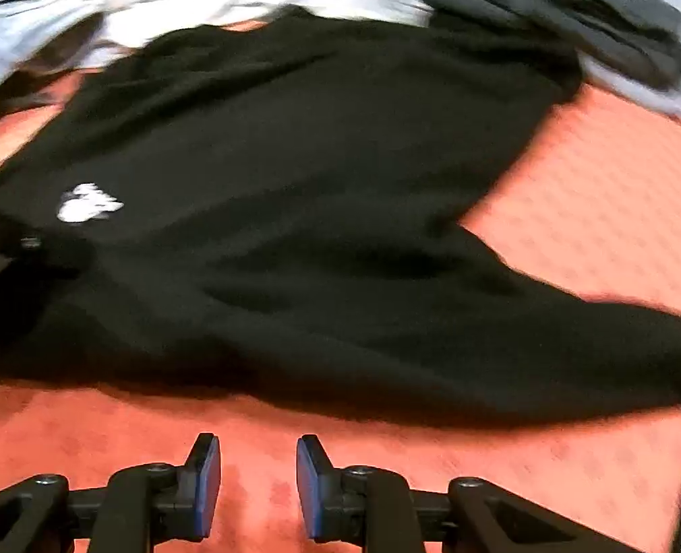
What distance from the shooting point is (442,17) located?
55.6cm

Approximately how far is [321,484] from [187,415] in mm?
149

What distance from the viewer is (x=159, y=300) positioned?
237mm

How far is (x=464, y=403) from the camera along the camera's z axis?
0.22 m

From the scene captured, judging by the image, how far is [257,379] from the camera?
0.747 ft

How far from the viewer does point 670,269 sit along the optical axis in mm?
285

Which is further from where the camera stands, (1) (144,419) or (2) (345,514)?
(1) (144,419)

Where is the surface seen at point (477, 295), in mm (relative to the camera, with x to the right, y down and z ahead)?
(73, 9, 260)

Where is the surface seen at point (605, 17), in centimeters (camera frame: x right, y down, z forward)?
(29.4, -28.3, 43.9)

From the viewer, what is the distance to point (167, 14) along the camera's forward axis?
0.61 m

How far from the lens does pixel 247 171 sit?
35.3cm

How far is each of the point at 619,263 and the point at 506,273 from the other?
92 millimetres

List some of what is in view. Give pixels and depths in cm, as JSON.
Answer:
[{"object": "orange tabletop", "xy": [601, 190], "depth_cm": 33.9}]

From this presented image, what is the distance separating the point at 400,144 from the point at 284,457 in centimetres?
24.4

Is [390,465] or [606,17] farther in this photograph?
[606,17]

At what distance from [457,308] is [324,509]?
18.1cm

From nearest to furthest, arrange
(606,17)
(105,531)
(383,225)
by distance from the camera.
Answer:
(105,531) < (383,225) < (606,17)

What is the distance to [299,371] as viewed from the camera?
0.22 m
